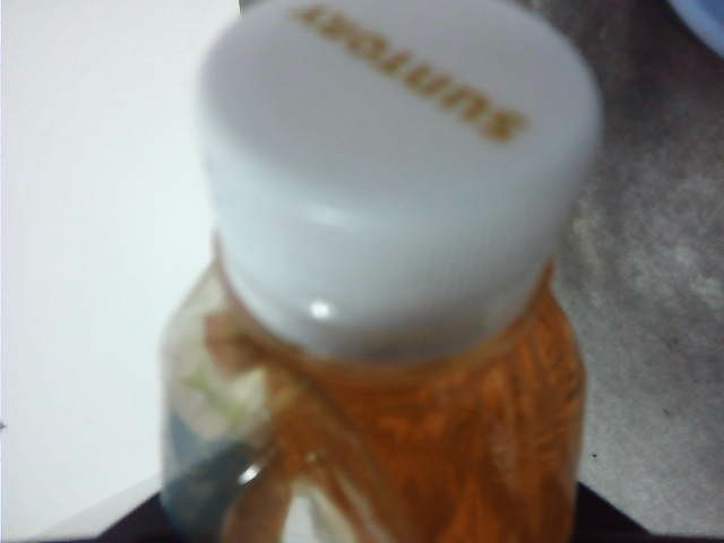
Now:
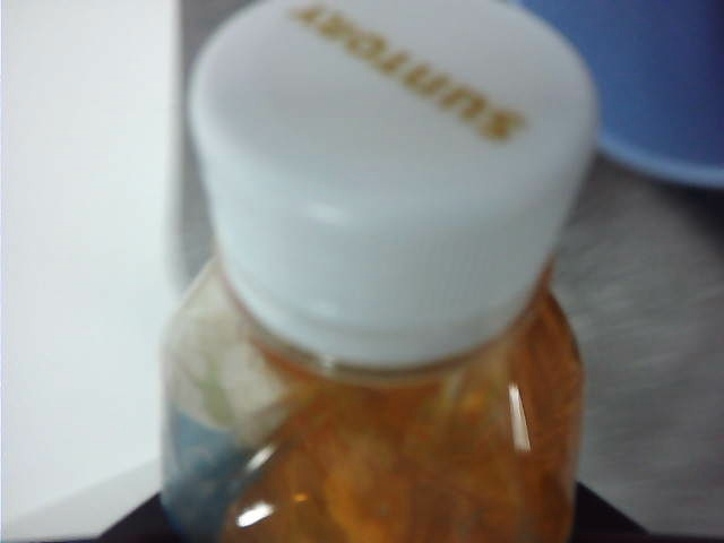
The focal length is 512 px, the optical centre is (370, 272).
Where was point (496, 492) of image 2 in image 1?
on the gripper
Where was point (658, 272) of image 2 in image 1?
out of view
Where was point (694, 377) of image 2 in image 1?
out of view
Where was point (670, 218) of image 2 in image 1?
out of view
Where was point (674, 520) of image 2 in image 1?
out of view
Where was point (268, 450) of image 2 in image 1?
on the gripper
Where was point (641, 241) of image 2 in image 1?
out of view
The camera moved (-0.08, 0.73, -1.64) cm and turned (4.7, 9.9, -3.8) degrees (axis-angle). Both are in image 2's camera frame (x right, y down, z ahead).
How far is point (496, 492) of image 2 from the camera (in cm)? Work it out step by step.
Same point in image 1: it moves with the camera, so can't triangulate
Depth ≈ 7.5 cm
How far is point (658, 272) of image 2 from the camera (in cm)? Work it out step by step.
Same point in image 1: out of view, so can't triangulate
Depth ≈ 20.7 cm
